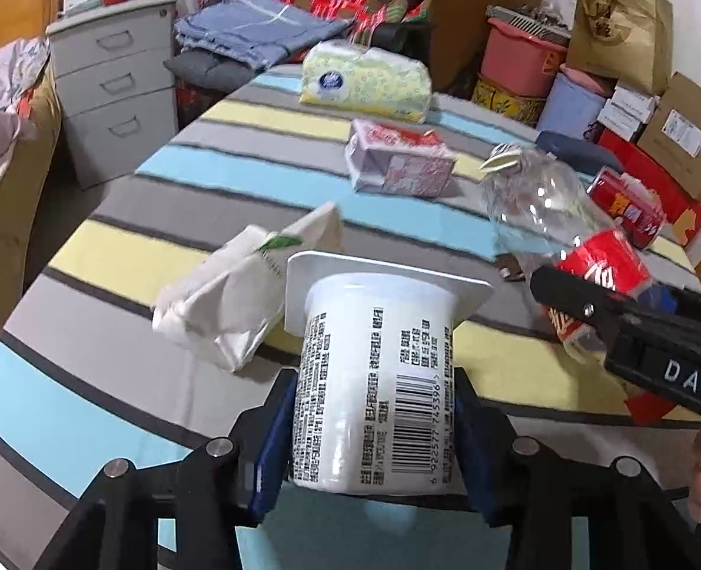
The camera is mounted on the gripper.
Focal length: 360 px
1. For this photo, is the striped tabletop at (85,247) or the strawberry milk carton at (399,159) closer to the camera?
The striped tabletop.
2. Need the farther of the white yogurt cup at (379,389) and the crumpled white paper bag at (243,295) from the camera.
The crumpled white paper bag.
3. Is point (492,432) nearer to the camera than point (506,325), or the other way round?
Point (492,432).
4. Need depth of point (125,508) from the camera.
Roughly 55 millimetres.
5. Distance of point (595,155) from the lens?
Roughly 354 millimetres.
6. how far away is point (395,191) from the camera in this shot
Roughly 245 millimetres.
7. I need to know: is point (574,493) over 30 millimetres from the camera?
Yep.
